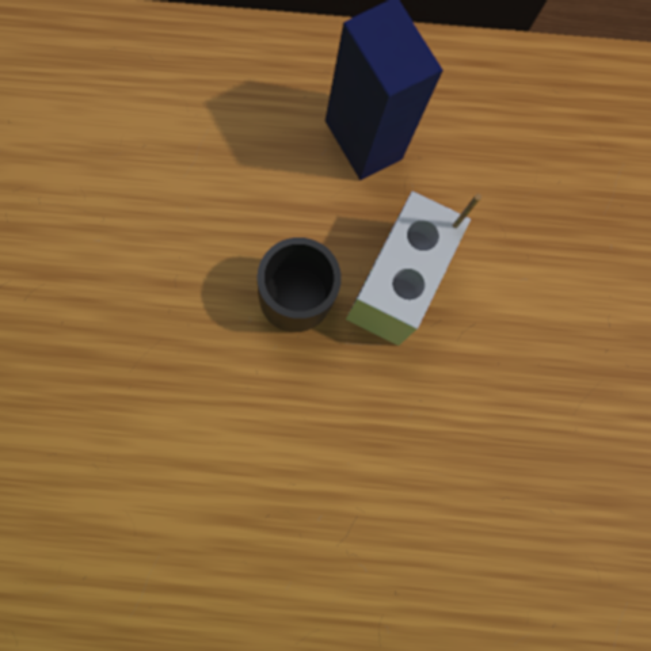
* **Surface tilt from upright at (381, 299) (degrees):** 90
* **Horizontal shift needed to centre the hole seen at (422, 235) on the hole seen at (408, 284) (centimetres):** 3.5
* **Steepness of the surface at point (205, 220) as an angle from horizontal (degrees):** 0
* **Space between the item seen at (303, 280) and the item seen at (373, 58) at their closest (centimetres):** 7.6
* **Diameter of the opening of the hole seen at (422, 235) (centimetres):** 2.1
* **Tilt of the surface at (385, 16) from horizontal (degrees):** 0
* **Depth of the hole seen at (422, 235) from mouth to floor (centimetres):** 2.4
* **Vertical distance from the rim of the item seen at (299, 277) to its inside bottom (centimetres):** 5.2
